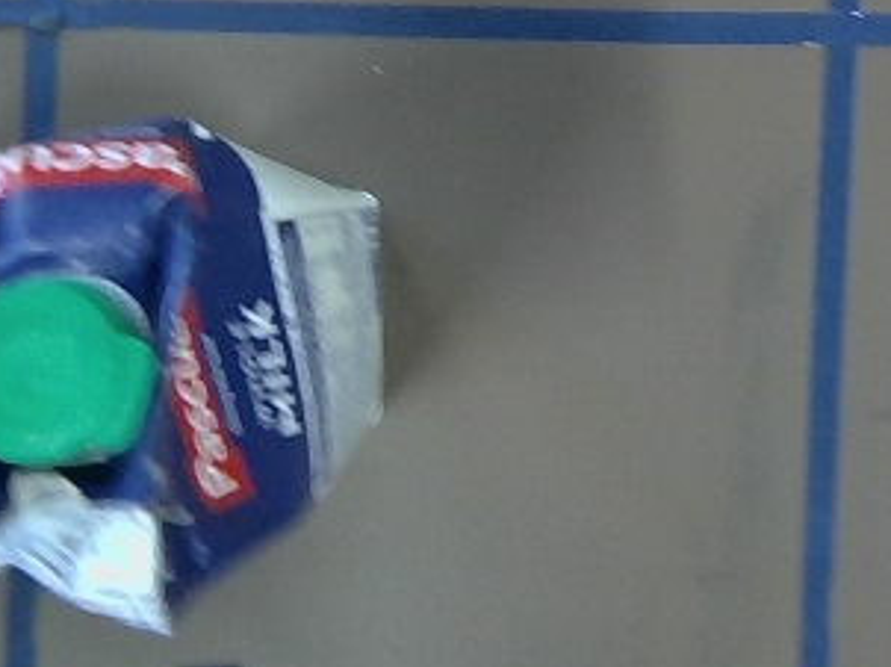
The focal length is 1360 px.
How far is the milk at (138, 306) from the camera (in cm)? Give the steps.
Actual span ≈ 8.9 cm
Endpoints: (119, 618), (149, 126)
Span in pixels = √((149 - 119)² + (618 - 126)²) = 493 px
Depth = focal length · actual span / span in pixels = 1360 · 8.9 / 493 = 24.6 cm
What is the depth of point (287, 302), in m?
0.294
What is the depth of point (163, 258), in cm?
24.2
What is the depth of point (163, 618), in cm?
22.7
